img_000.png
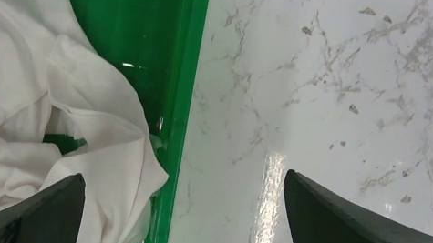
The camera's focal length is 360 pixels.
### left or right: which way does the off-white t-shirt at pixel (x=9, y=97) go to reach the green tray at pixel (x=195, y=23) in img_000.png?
right

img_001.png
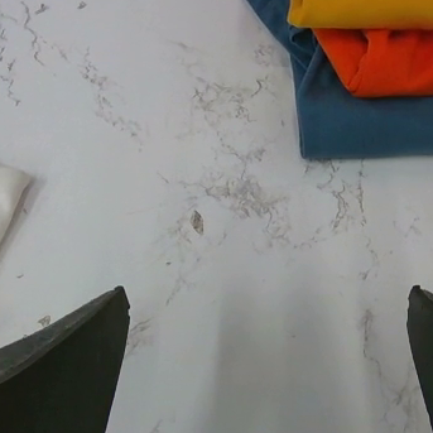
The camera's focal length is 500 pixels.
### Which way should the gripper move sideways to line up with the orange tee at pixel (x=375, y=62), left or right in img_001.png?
right

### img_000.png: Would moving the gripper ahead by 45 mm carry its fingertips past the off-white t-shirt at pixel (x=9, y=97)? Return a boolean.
false

